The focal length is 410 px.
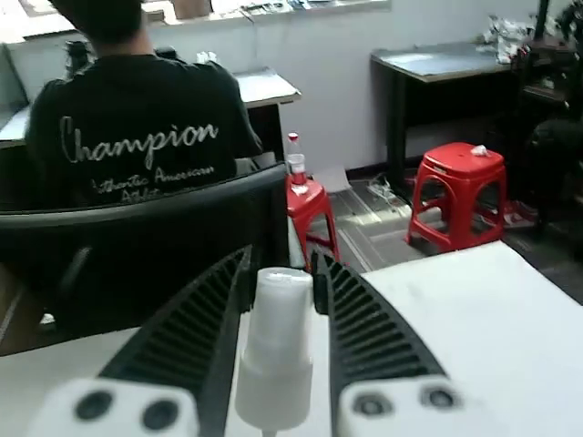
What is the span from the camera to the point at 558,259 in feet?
5.737

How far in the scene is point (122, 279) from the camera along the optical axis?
0.646 metres

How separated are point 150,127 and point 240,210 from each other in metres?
0.330

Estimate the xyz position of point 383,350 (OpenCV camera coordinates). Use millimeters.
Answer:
(19, 30, 93)

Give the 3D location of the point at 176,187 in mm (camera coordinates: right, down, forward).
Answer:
(-256, -66, 856)

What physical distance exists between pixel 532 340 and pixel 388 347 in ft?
1.855

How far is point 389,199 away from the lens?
2379 millimetres

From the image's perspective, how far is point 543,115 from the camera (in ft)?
5.837

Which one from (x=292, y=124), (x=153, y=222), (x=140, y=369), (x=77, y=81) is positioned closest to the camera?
(x=140, y=369)

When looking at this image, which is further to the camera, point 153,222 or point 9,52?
point 9,52

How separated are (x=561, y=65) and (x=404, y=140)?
779 mm

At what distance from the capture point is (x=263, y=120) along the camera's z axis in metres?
1.743

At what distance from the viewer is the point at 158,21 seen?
1894 millimetres

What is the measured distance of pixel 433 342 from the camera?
0.567 m

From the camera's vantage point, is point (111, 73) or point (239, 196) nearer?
point (239, 196)

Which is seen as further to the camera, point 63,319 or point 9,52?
point 9,52

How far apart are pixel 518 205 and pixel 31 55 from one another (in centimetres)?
246.1

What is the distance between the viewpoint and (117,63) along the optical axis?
30.56 inches

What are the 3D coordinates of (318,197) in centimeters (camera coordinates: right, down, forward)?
(7.6, -8.7, 164.5)

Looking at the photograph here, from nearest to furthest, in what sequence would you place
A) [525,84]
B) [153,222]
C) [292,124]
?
[153,222] < [525,84] < [292,124]

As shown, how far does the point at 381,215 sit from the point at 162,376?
86.52 inches

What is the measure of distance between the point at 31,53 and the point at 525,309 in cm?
219.8

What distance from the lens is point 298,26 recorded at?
2.018 metres
